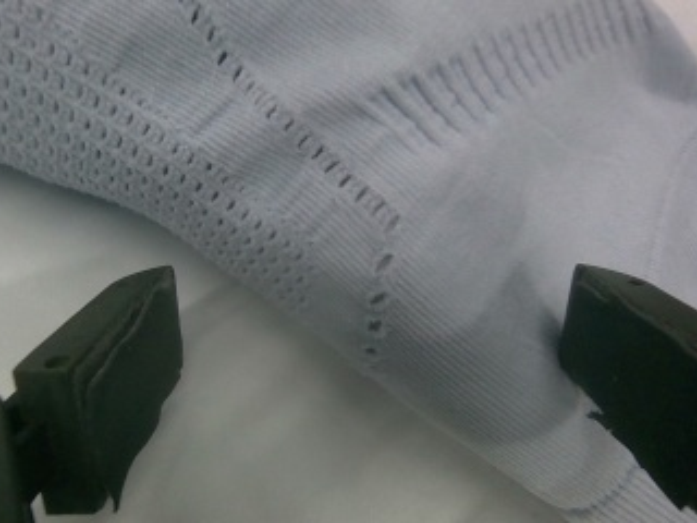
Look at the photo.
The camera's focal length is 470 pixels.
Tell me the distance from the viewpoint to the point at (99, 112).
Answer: 7.9 cm
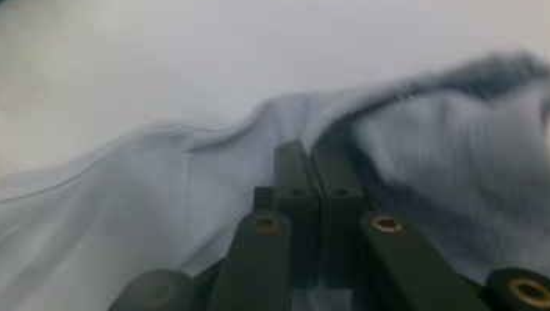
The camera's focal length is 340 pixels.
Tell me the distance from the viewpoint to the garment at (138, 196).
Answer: 13.3 cm
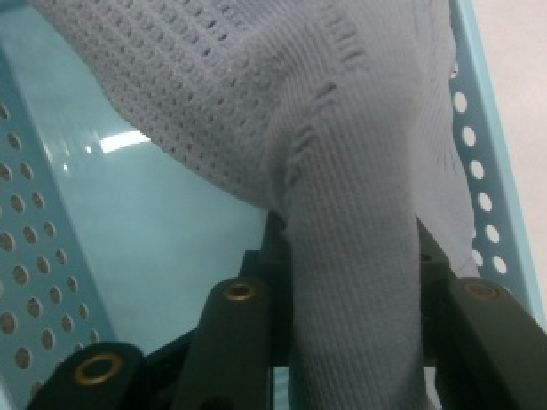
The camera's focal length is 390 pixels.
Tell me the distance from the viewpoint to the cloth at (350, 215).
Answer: 7.4 cm
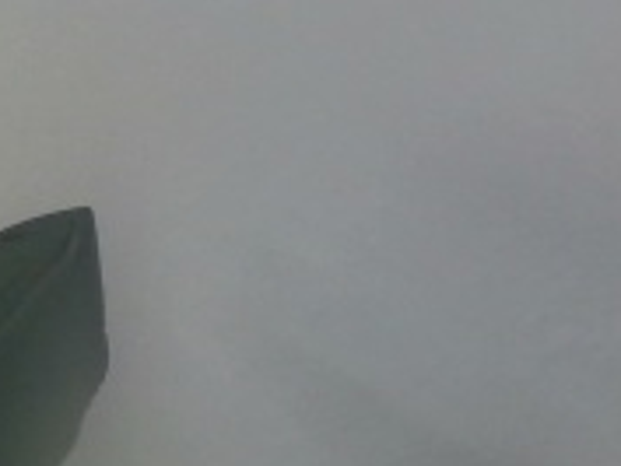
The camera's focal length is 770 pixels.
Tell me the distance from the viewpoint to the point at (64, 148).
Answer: 21.4 cm
